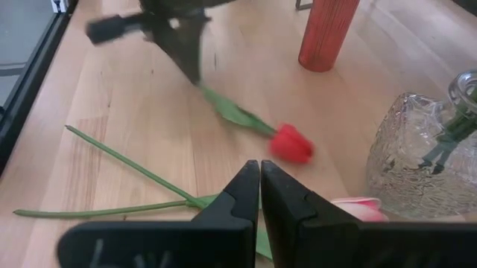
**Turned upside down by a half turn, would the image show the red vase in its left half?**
yes

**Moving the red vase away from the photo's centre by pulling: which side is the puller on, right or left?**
right

